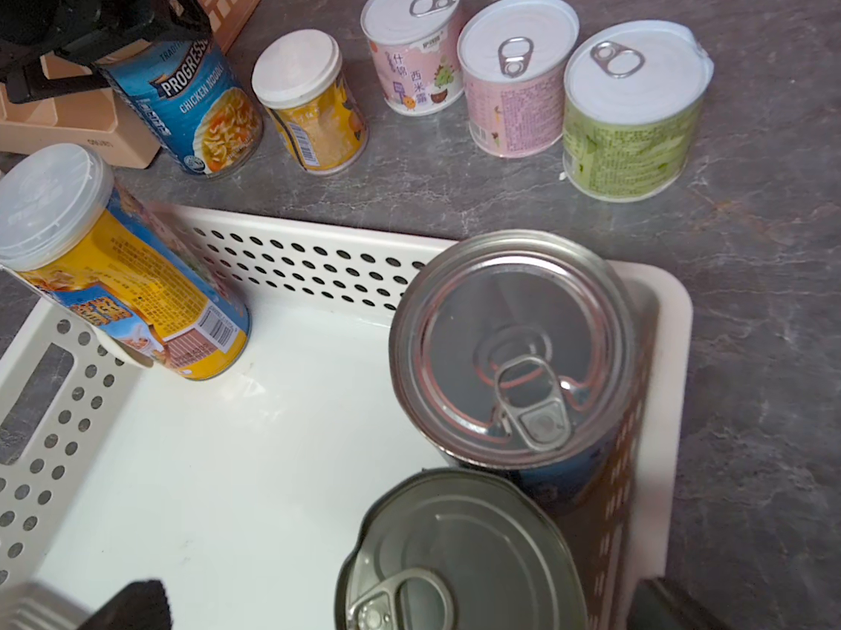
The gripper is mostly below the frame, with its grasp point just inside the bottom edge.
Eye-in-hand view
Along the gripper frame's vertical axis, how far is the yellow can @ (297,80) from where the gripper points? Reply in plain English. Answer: Shift 76 millimetres up to line up.
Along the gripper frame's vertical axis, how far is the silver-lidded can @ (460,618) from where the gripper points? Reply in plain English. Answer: Shift 49 millimetres down to line up.
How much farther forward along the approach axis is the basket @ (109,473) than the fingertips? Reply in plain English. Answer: About 190 millimetres along the axis.
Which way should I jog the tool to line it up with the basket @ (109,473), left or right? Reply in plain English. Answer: Left.
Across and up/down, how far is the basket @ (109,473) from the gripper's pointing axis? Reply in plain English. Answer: It's 187 millimetres left and 139 millimetres down.
